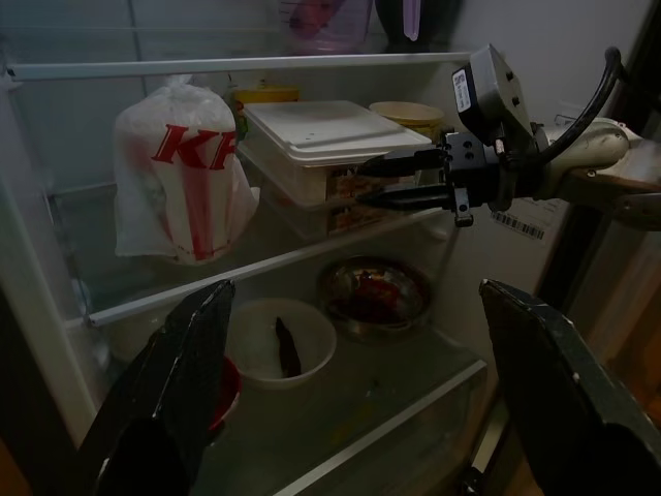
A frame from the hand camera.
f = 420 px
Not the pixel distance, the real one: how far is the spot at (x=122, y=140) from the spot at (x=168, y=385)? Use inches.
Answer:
around 12 in
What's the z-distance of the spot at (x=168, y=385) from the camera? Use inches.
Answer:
around 3 in
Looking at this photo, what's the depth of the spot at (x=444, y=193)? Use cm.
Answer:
around 32 cm
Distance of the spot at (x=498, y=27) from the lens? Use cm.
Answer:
around 47 cm
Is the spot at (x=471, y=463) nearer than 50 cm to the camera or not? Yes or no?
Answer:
no
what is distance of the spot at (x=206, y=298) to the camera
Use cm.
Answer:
around 9 cm
